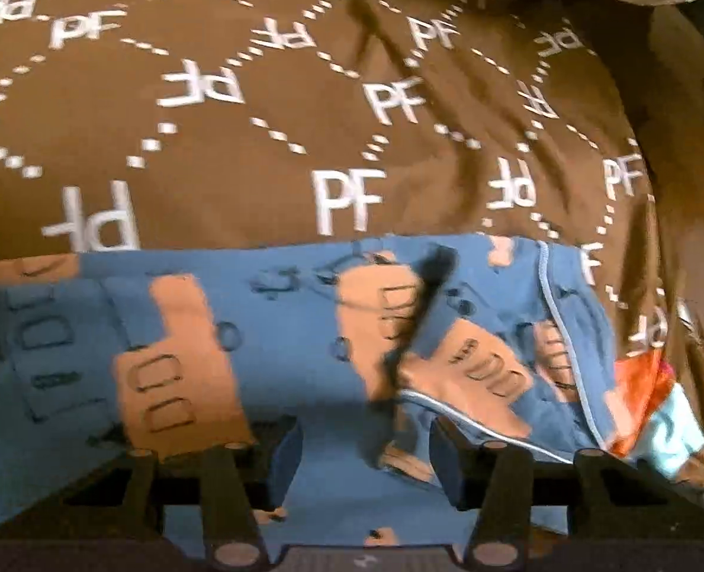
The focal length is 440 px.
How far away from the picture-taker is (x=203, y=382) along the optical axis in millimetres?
143

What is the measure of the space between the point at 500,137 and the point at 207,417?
196mm

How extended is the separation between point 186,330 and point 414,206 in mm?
115

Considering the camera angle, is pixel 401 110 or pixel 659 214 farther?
pixel 659 214

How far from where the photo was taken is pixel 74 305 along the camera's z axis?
0.384ft

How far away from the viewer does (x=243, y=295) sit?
15.3 centimetres

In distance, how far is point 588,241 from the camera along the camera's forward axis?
23.8cm

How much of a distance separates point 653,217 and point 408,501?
0.771 ft

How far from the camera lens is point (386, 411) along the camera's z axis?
179 millimetres

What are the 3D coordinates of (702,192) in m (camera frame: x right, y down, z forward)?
(0.354, -0.104, 0.334)

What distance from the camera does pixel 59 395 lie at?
11.2cm

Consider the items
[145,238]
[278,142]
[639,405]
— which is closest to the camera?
[145,238]

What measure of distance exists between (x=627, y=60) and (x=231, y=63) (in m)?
0.330

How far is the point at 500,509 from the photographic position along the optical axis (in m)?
0.065

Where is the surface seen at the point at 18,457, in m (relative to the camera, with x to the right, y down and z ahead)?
(-0.106, 0.051, 0.101)

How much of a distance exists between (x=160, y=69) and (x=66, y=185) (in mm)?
62

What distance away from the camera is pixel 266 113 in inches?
6.61

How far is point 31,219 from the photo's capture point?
112 millimetres

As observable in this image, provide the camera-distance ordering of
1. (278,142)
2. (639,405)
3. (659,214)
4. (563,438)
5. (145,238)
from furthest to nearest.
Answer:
(659,214) > (639,405) > (563,438) > (278,142) > (145,238)

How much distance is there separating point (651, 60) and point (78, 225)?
1.668 ft

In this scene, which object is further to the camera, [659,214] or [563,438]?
[659,214]

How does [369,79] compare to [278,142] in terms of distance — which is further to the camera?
[369,79]

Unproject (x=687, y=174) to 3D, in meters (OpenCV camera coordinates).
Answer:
(0.340, -0.122, 0.342)
